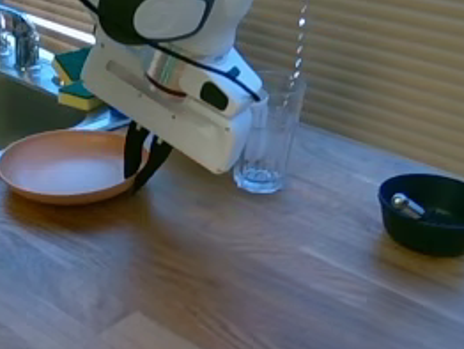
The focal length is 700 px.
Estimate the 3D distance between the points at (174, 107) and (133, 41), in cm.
14.5
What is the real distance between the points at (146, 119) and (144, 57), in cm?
7.9
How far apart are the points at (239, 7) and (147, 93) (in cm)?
14.6
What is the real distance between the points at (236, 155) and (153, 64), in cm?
12.6
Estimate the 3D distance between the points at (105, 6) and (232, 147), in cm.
20.9
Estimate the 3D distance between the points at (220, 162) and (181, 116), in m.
0.063
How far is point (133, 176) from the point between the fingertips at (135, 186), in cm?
2.4
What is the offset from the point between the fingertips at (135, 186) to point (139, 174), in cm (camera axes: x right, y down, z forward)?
0.4, -1.2, -2.8
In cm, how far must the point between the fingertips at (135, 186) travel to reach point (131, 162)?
4.2
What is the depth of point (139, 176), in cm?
81.9
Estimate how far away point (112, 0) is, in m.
0.571
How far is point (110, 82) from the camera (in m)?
0.763
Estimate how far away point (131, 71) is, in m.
0.744
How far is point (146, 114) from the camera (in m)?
0.758
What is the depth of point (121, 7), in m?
0.573
